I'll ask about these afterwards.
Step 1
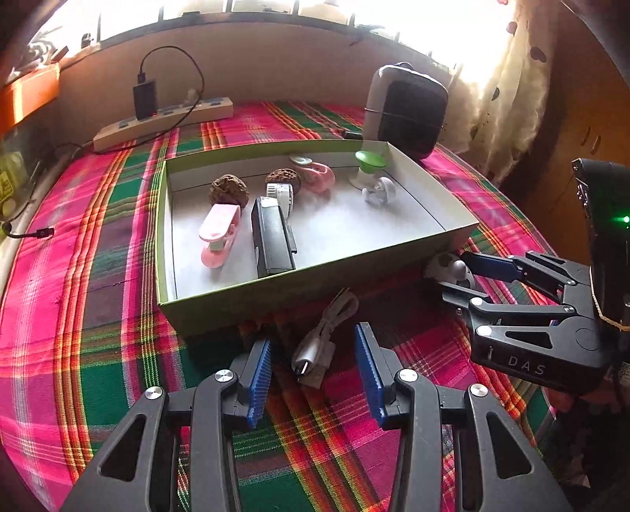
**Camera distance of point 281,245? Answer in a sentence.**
Point 281,245 lies at roughly 13.3 cm from the camera.

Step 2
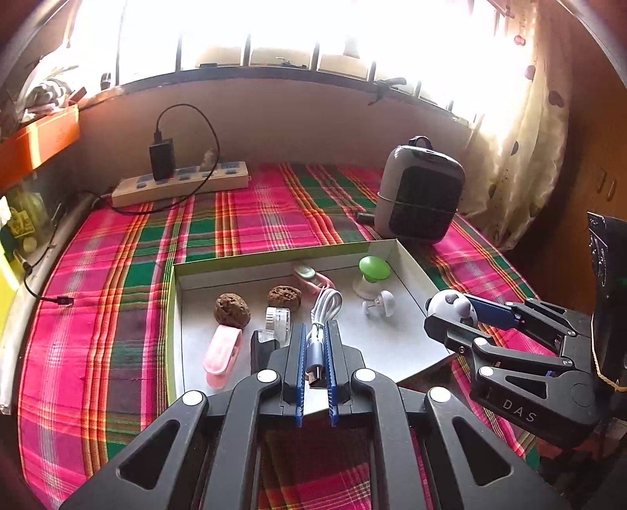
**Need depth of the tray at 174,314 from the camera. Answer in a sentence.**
In this image, the depth of the tray at 174,314 is roughly 17.4 cm.

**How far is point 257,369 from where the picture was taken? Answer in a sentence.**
Looking through the camera, point 257,369 is about 14.8 cm away.

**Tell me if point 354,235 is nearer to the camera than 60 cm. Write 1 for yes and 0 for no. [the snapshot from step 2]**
1

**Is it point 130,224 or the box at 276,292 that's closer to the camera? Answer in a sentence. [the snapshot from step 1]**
Between point 130,224 and the box at 276,292, the one more in the foreground is the box at 276,292.

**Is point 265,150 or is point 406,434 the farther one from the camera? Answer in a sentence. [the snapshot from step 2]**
Between point 265,150 and point 406,434, the more distant from the lens is point 265,150.

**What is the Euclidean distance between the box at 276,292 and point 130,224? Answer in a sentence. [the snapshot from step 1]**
Between the box at 276,292 and point 130,224, the distance is 15.4 cm.

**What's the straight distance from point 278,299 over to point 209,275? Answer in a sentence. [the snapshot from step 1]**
distance from point 278,299 to point 209,275 is roughly 5.3 cm

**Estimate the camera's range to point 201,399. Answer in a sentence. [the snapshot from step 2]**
The distance between the lens and point 201,399 is 6.4 cm.

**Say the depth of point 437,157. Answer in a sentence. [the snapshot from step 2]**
The estimated depth of point 437,157 from the camera is 25.7 cm.

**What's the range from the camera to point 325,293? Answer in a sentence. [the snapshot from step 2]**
From where the picture was taken, point 325,293 is about 14.7 cm away.

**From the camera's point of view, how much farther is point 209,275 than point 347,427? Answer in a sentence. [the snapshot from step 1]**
The camera's distance to point 209,275 is greater than its distance to point 347,427 by 4.1 cm.

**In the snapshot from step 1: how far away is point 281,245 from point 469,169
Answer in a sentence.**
Point 469,169 and point 281,245 sit about 44.9 cm from each other.

